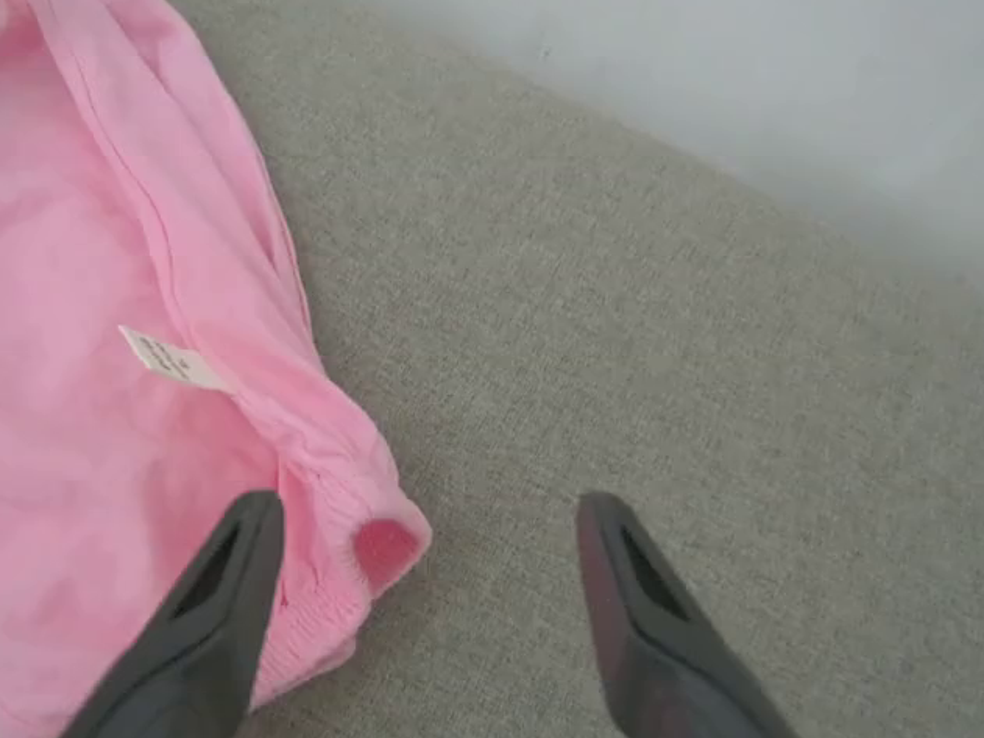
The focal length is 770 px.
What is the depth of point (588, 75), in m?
0.436
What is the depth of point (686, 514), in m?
0.256
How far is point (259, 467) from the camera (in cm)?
22.7
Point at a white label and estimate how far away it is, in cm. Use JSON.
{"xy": [176, 361], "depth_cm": 23.4}
